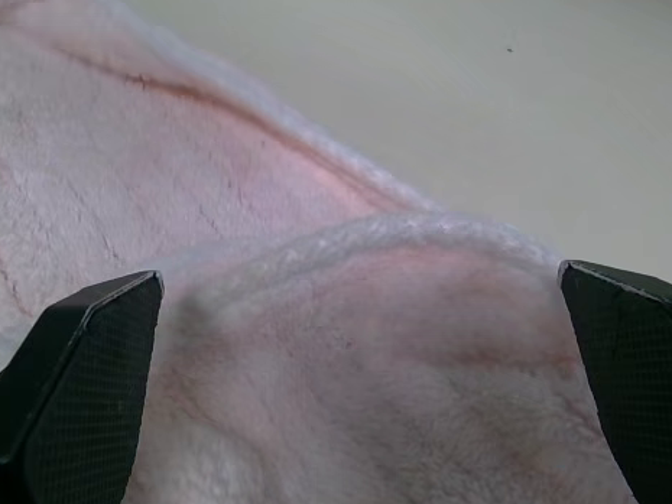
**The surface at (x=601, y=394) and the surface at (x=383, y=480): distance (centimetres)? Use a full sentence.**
A string stretched from the surface at (x=601, y=394) to the surface at (x=383, y=480) would measure 3.9 cm.

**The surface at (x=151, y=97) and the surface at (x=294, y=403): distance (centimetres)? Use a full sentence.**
A string stretched from the surface at (x=151, y=97) to the surface at (x=294, y=403) would measure 10.3 cm.

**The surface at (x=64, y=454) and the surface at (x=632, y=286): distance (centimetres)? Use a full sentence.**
A string stretched from the surface at (x=64, y=454) to the surface at (x=632, y=286) would measure 7.8 cm.

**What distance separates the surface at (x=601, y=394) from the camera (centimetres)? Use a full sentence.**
In this image, the depth of the surface at (x=601, y=394) is roughly 8.9 cm.

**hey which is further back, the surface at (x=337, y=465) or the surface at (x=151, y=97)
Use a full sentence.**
Between the surface at (x=337, y=465) and the surface at (x=151, y=97), the object deeper in the scene is the surface at (x=151, y=97).

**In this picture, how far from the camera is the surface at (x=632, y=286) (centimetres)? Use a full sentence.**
Along the camera's viewing axis, the surface at (x=632, y=286) is 8.4 cm out.

